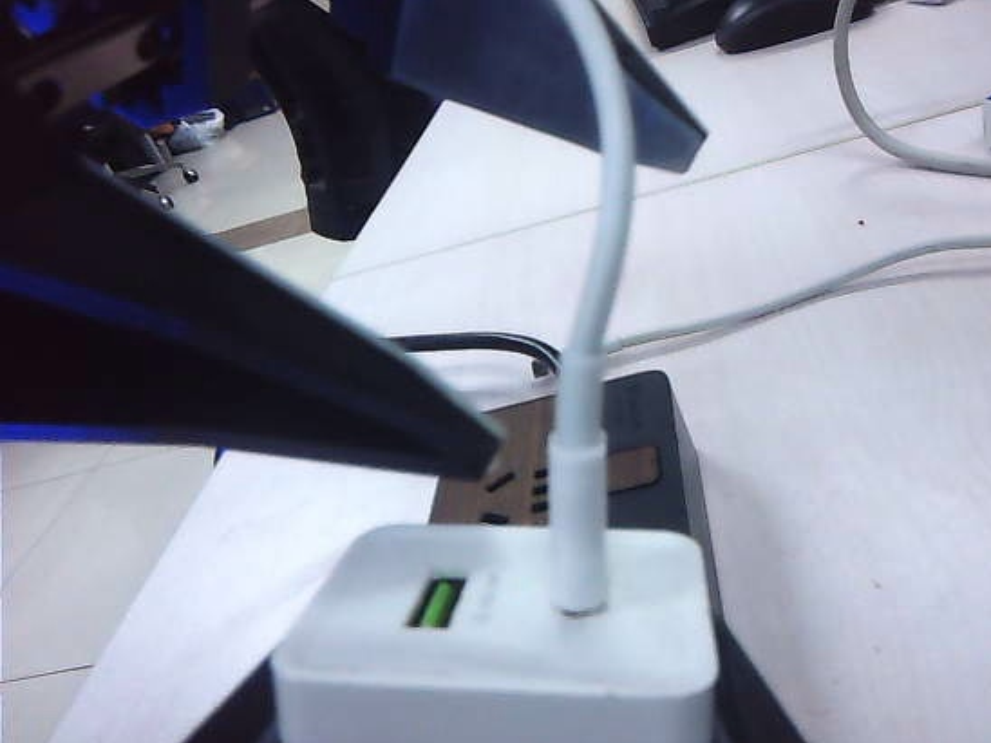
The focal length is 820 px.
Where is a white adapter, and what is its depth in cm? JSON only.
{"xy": [431, 646], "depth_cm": 8.3}
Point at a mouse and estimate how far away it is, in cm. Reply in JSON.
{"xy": [778, 9], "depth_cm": 58.4}
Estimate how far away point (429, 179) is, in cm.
57.6
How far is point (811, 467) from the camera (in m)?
0.240
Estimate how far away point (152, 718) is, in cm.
23.7
